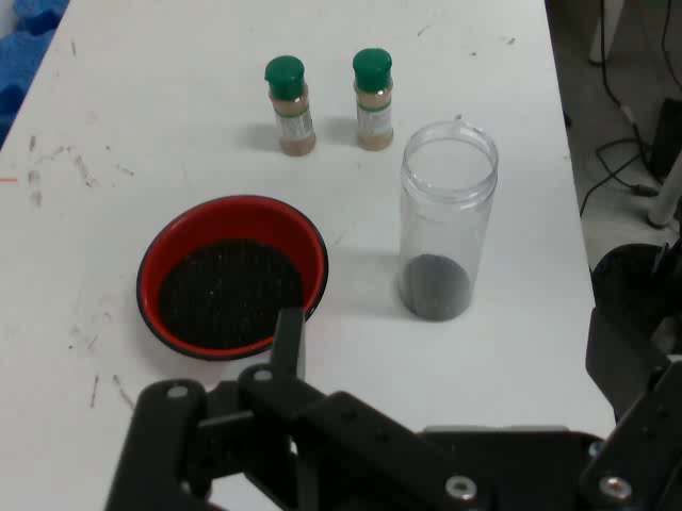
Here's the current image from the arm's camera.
Operator: Which is the closer of the two, the white table at (161, 128) or the spot at (490, 413)? Reply in plain English.
Robot: The spot at (490, 413) is closer.
Operator: I need the actual distance from the spot at (490, 413) to the white table at (161, 128), not the on-screen one. (Unit: metres) Reply in plain English.
Robot: Roughly 0.449 m in a straight line.
Operator: depth from camera for the spot at (122, 44)
(Unit: metres) Reply in plain English.
Robot: The depth is 0.776 m.
Operator: Where along the depth axis is the spot at (523, 243), counting from the camera in metres? Reply in plain English.
Robot: Estimated at 0.586 m.
Operator: Depth to the spot at (610, 477), please. (Unit: metres) Reply in plain English.
Robot: The spot at (610, 477) sits about 0.099 m away.
Operator: Give me the range from the camera to the spot at (273, 278). (Unit: metres) Reply in plain English.
Robot: It's about 0.554 m away.
Operator: Need to know the nearer one: the spot at (21, 211) or the spot at (200, 209). Reply in plain English.
Robot: The spot at (200, 209) is in front.
